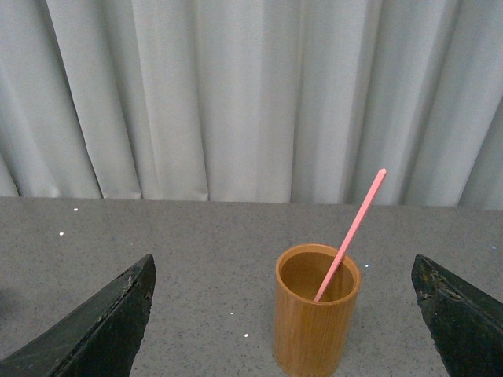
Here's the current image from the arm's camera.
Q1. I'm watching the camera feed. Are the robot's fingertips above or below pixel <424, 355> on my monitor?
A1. The robot's fingertips appear above pixel <424, 355> in the photo.

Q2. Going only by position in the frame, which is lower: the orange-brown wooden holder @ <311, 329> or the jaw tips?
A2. The orange-brown wooden holder @ <311, 329> is lower in the frame.

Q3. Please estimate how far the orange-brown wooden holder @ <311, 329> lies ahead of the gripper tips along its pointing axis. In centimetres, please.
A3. That'd be 11.5 cm.

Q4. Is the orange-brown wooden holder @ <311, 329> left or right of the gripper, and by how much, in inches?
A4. 1.9 in right or so.

